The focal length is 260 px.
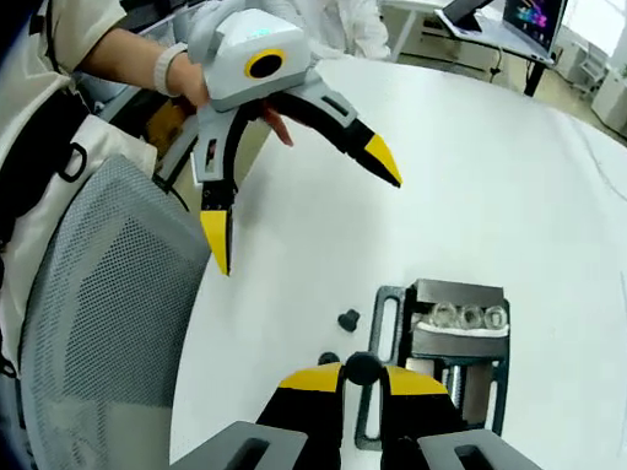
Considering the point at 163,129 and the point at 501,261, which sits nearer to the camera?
the point at 501,261

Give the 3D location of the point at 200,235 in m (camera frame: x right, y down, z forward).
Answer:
(-0.132, -0.001, 0.282)

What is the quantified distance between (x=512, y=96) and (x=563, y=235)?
0.372 m

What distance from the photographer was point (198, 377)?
21.2 cm

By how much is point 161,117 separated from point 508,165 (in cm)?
164.4

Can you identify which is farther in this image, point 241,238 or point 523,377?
point 241,238

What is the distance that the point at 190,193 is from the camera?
1282 millimetres

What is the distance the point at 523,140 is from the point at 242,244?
1.530 feet

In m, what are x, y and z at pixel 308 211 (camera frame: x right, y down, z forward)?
(-0.006, -0.026, 0.287)

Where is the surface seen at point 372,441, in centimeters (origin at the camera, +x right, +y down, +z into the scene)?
(4.1, 17.1, 16.2)

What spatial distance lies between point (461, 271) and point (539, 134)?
367 mm

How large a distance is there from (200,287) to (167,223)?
3.03 inches

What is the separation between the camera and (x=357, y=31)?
61.4cm

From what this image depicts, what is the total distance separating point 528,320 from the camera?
18.9cm

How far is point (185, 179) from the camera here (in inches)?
53.10

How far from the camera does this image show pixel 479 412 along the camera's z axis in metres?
0.141

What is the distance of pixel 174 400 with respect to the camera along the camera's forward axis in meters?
0.201

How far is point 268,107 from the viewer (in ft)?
0.716

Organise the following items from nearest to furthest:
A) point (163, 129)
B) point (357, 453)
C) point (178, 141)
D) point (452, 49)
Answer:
point (357, 453)
point (163, 129)
point (178, 141)
point (452, 49)

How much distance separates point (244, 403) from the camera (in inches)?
7.72

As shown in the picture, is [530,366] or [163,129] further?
[163,129]

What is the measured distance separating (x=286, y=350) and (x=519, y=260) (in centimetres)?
26.5

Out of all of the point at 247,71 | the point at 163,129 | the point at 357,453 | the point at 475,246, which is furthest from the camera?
the point at 163,129
